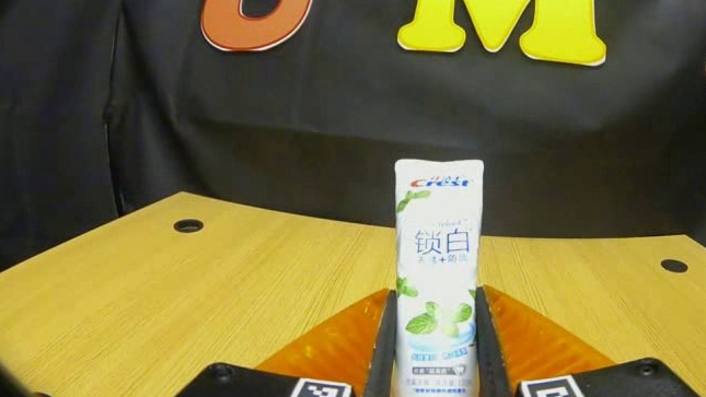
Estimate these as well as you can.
Need depth of the worktop @ (180, 294) from the camera. Answer in mm. Answer in JSON.
Answer: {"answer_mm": 410}
Is the point at (282, 325) further away from the camera than the point at (326, 198)? Answer in JSON.
Answer: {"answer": false}
The point at (289, 174) vs the point at (454, 79), which is nearer the lens? Answer in JSON.
Answer: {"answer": "point at (454, 79)"}
How much distance separates the camera from the point at (547, 168) (mm)? Answer in JSON.
Answer: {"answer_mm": 534}
How far does the point at (631, 88) lie from the point of view of this shot (mm)? Answer in JSON.
Answer: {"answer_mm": 428}
